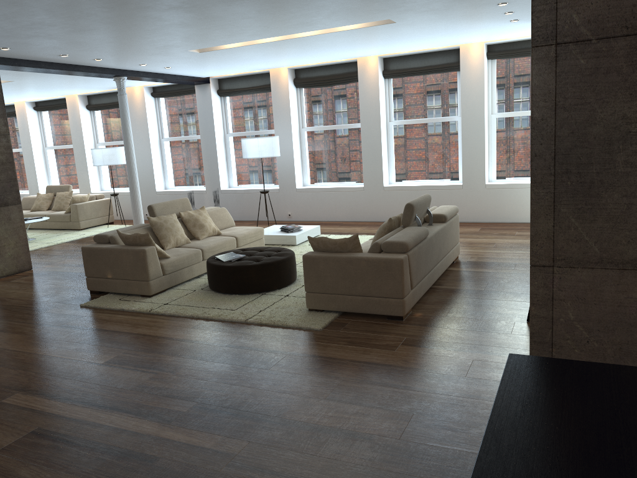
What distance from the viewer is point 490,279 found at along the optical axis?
20.2 feet

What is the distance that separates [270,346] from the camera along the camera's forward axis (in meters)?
4.62

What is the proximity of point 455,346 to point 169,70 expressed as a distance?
7.60 meters

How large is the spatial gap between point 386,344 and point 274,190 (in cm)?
722

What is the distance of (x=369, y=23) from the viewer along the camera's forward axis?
6.96m

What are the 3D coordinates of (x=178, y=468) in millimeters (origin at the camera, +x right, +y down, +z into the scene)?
(-754, 1235, 2965)

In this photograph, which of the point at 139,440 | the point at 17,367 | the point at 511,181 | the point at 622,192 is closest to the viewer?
the point at 622,192

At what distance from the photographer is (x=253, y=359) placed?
4364 millimetres

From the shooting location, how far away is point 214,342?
4803mm

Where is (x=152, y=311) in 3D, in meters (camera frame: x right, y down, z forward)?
(-1.72, 0.75, 5.73)

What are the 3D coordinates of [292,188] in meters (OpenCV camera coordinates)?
(-0.52, -1.02, 11.11)

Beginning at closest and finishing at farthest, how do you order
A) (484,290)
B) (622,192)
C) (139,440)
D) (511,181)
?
(622,192) → (139,440) → (484,290) → (511,181)

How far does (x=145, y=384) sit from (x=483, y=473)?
3283 mm

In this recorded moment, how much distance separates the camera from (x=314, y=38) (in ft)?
24.8

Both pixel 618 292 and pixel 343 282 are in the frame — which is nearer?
pixel 618 292

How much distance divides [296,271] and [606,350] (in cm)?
429

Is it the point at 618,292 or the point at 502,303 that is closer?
the point at 618,292

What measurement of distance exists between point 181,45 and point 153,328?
404 centimetres

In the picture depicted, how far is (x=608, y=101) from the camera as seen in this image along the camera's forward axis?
2387 millimetres

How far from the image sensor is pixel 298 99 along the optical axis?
434 inches

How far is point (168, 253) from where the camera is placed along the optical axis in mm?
6811

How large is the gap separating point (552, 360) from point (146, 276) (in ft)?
16.9
